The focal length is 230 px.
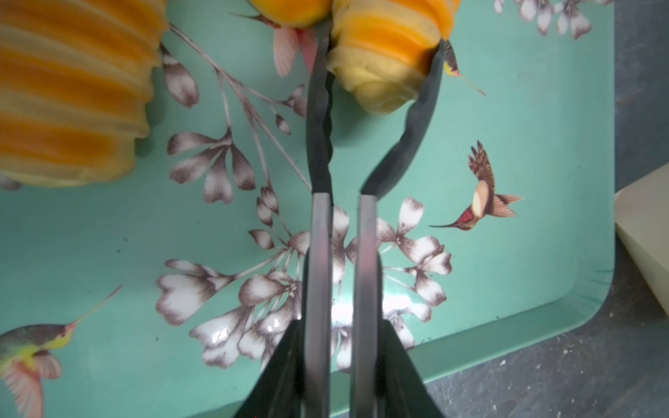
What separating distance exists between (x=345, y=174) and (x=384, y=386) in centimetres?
9.9

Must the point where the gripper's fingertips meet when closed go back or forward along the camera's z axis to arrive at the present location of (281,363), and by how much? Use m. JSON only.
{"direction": "back", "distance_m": 0.024}

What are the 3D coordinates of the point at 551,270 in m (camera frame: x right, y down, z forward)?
(0.177, 0.054, 0.195)

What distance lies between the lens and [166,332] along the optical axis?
0.404ft

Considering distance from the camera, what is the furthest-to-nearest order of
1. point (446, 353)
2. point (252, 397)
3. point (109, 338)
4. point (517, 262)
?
point (517, 262)
point (446, 353)
point (109, 338)
point (252, 397)

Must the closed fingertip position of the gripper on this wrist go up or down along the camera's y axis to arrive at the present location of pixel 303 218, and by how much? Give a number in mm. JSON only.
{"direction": "up", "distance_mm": 42}

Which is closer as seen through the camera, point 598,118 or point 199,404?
point 199,404

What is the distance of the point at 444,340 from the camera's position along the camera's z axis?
16.9cm

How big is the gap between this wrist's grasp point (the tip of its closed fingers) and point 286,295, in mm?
53

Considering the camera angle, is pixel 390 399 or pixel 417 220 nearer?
pixel 390 399

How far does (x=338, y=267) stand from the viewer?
145mm

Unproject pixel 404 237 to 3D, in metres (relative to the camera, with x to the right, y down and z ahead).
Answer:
(0.043, 0.022, 0.156)

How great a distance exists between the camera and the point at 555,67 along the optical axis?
0.184 meters

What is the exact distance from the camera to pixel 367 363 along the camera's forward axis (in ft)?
0.230

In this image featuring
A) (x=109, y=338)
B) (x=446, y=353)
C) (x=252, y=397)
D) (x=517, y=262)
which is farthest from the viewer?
(x=517, y=262)

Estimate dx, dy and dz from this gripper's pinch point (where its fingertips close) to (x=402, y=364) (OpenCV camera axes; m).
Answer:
(0.020, -0.005, -0.023)

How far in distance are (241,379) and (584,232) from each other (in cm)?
28.3

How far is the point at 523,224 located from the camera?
0.183 m

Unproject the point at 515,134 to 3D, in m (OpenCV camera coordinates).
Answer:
(0.133, -0.047, 0.176)

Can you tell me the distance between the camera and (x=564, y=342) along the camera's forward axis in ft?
0.685

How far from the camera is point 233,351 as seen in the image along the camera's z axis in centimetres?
13.2

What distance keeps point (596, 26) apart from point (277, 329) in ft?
1.025

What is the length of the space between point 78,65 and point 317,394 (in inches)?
5.08

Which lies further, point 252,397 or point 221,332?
point 221,332

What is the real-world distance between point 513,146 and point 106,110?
0.237 meters

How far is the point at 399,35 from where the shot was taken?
93 millimetres
